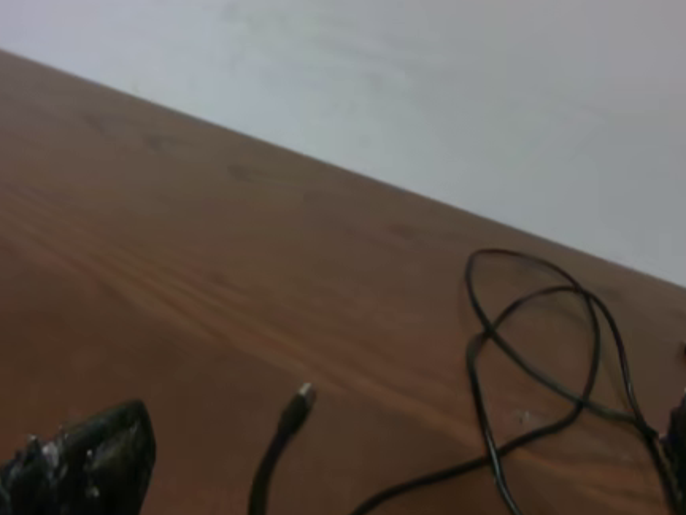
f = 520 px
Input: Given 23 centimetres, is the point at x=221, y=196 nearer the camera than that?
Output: no
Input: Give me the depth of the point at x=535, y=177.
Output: 55.4 centimetres
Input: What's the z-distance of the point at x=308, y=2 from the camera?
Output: 57.9 centimetres
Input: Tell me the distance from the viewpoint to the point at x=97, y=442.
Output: 8.3 centimetres
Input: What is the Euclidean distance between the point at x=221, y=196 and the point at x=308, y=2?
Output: 24.3 centimetres
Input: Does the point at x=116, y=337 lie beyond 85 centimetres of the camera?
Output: no
